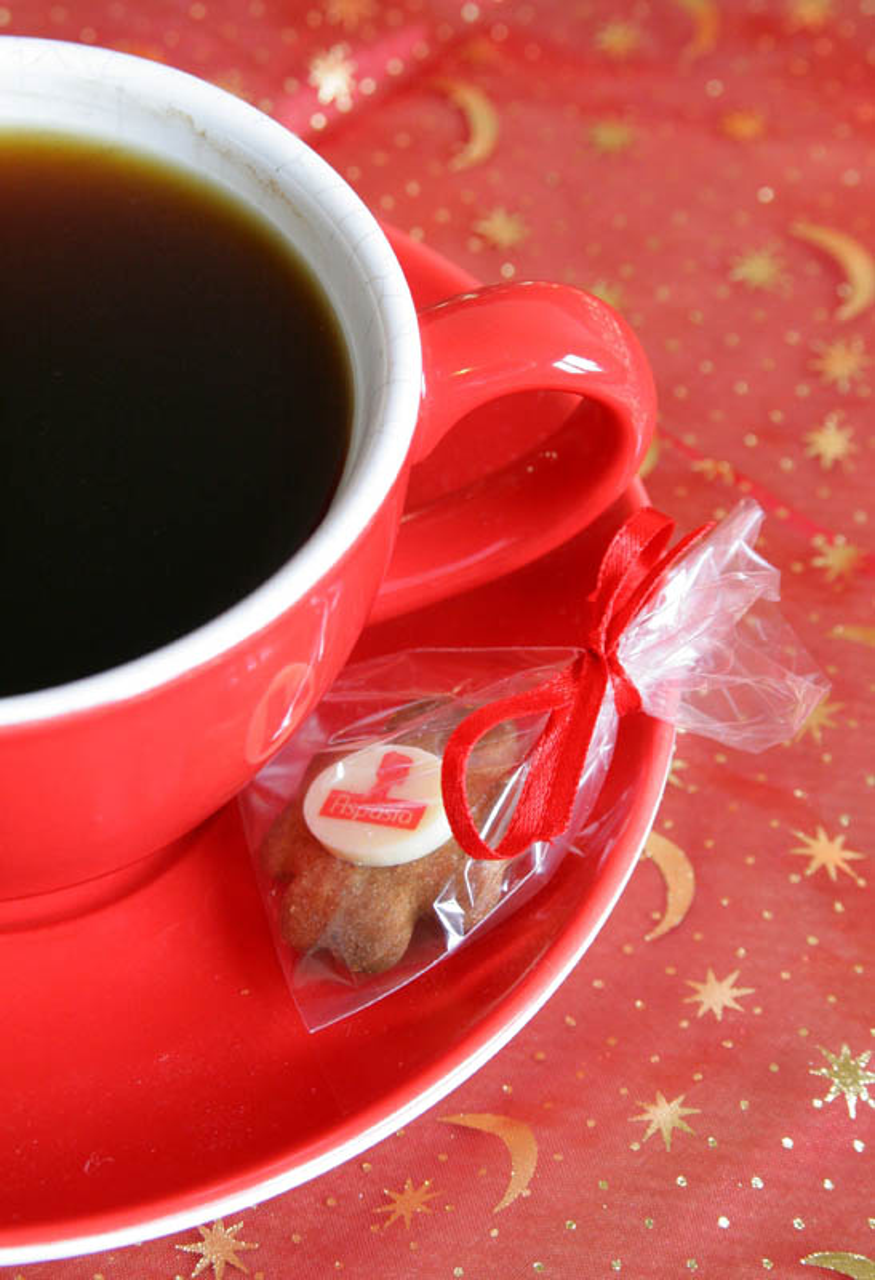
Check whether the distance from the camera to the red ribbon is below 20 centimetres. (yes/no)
no
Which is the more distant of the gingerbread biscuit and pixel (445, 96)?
pixel (445, 96)
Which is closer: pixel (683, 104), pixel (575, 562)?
pixel (575, 562)
